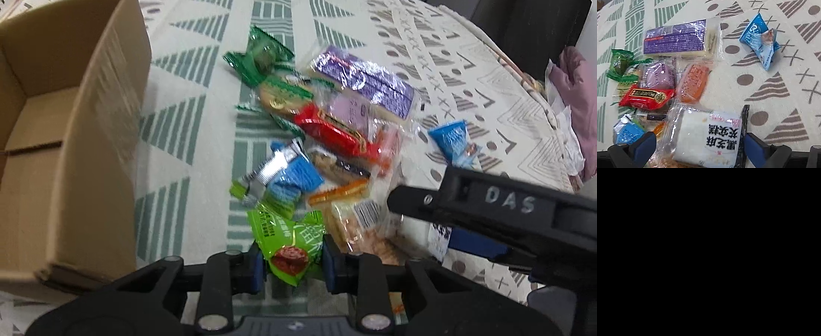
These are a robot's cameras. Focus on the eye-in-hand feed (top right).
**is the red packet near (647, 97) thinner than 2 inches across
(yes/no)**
yes

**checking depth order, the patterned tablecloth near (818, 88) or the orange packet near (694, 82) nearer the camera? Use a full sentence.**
In the depth comparison of the patterned tablecloth near (818, 88) and the orange packet near (694, 82), the closer one is the patterned tablecloth.

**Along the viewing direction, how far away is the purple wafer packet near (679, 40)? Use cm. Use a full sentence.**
The purple wafer packet near (679, 40) lies at roughly 23.4 centimeters from the camera.

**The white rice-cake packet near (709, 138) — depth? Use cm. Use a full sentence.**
From the lens, the white rice-cake packet near (709, 138) is about 15.0 centimeters away.

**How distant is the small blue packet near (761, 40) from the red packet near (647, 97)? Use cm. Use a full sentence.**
The red packet near (647, 97) and the small blue packet near (761, 40) are 13.9 centimeters apart.

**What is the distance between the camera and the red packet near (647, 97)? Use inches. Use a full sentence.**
The distance between the lens and the red packet near (647, 97) is 8.0 inches.

